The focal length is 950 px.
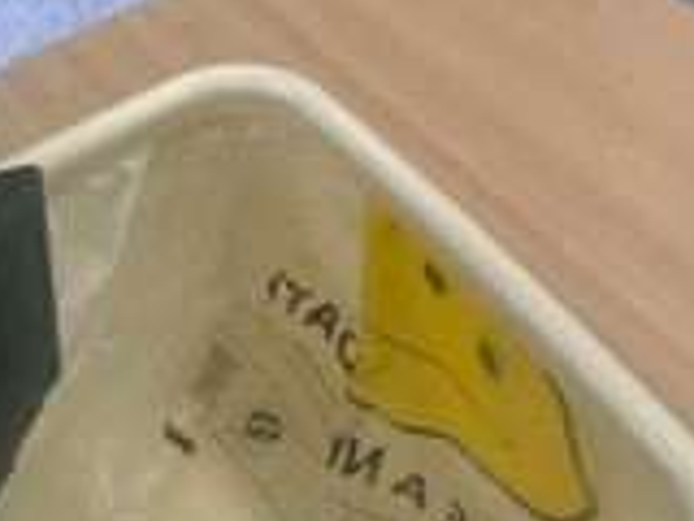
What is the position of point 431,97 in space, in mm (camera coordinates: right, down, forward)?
(38, -74, 424)

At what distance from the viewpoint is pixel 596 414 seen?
0.577ft

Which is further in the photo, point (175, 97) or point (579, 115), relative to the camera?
point (579, 115)

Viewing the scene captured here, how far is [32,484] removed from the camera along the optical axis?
0.812ft

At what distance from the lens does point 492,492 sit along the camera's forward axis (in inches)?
8.45

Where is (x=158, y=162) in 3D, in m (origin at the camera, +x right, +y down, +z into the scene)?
(-0.045, -0.023, 0.223)

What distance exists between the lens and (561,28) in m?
0.454

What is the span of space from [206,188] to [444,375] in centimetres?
7.4

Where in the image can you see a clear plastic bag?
(288, 440)

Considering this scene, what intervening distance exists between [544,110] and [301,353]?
0.212 meters

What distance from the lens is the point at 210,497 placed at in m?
0.272

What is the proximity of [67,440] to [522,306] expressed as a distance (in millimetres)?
130

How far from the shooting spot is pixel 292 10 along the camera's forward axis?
0.460 meters

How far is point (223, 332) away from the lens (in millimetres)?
270

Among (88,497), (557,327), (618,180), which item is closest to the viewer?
(557,327)

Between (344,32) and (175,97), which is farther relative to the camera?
(344,32)

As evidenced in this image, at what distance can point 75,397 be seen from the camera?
245mm

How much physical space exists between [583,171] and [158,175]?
0.746 ft
